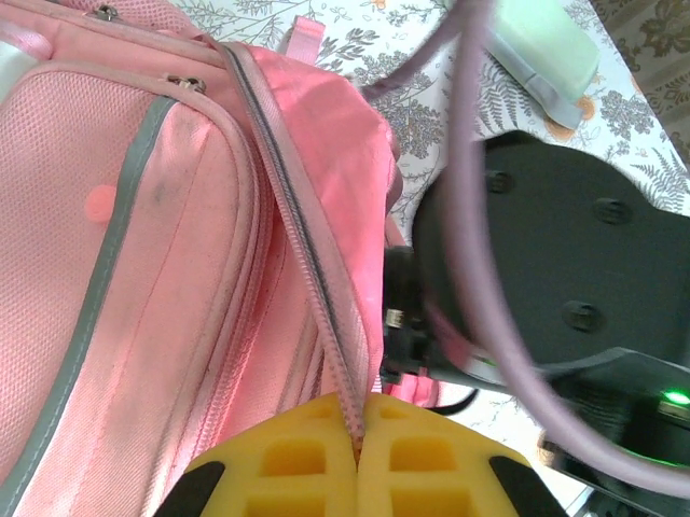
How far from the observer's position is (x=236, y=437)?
0.234 ft

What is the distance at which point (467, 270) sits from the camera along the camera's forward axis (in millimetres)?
95

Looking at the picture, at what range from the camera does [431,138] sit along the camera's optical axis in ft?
1.296

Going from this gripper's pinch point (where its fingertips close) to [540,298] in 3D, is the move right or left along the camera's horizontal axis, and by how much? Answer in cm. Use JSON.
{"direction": "right", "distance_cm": 4.1}

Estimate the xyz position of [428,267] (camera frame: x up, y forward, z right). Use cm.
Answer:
(-0.2, 10.1, 1.9)

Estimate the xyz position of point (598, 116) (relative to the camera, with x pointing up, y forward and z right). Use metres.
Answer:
(0.158, 0.461, 0.277)

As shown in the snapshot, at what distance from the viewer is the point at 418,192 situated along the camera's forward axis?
0.383m

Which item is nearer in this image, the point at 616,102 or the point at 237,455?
the point at 237,455

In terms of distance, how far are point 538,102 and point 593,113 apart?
8.3 centimetres

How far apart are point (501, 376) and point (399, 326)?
0.089m

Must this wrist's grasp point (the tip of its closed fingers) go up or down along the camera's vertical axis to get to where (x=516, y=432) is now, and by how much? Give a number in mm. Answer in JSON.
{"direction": "down", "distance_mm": 124}

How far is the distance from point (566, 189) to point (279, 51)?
12.98 inches

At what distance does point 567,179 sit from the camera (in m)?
0.100

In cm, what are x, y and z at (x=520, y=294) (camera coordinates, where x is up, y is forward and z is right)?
(-0.8, 9.4, 3.8)

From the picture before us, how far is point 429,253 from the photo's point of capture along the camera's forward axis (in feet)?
0.334

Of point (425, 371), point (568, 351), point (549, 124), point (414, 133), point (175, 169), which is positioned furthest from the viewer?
point (549, 124)

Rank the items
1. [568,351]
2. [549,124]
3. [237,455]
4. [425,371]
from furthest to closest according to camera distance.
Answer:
1. [549,124]
2. [425,371]
3. [568,351]
4. [237,455]

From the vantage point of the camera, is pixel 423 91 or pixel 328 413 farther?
pixel 423 91

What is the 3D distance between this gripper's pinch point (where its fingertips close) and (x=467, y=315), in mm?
33

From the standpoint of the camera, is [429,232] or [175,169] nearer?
[429,232]

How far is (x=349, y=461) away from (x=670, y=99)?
654 mm

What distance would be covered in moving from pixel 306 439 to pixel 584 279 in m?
0.068

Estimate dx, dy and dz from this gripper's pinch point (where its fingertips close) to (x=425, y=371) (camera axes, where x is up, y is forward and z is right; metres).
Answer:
(-0.014, 0.089, 0.032)

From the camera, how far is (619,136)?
1.528 feet

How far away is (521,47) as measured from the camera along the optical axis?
394 mm

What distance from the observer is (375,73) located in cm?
38.7
